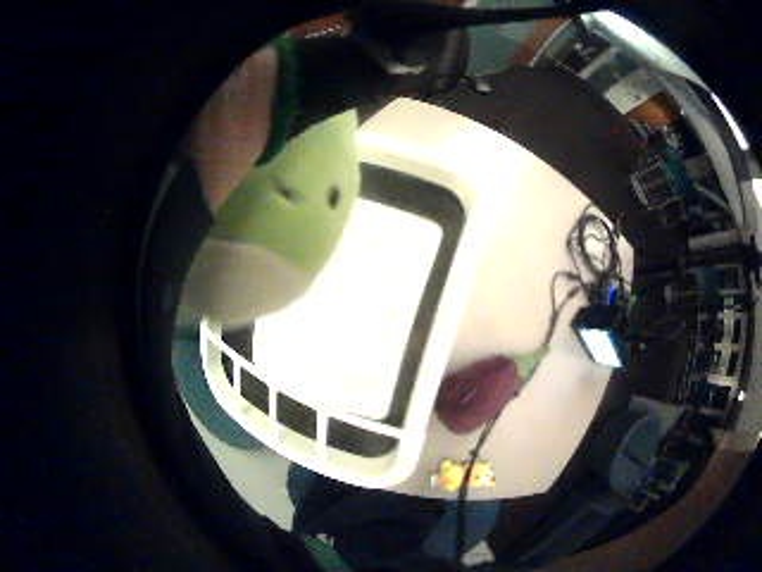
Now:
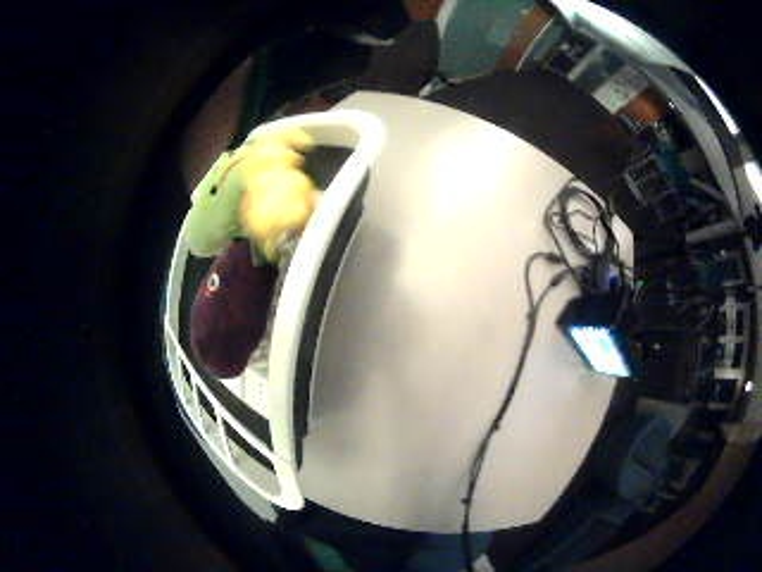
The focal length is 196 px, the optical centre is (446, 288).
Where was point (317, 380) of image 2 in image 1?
hidden
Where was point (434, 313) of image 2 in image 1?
[486, 316]
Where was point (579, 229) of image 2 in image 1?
[592, 251]
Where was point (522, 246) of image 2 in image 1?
[548, 265]
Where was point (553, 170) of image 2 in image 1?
[574, 196]
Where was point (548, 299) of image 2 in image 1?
[566, 306]
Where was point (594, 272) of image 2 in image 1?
[599, 287]
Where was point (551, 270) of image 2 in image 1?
[569, 285]
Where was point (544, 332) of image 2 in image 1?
[561, 331]
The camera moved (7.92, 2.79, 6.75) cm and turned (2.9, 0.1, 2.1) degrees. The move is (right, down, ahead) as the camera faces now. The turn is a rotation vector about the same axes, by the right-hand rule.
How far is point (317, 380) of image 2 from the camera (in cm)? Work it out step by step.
In image 1: hidden, so can't triangulate
Depth ≈ 19.6 cm
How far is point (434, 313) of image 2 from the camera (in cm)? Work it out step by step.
In image 1: (486, 316)
Lens distortion: small
Corrected for the turn = (486, 316) rotated by (-2.9, -0.1, -2.1) degrees = (487, 325)
Shift in x = 487 − 434 = 53 px
Pixels from centre = 487 − 446 = 41 px
Depth = (focal length × move right − pixels from centre × move ahead) / shift = (196 × 7.92 − 41 × 6.75) / 53 = (1552.32 − 276.75) / 53 = 1275.57 / 53 = 24.1 cm
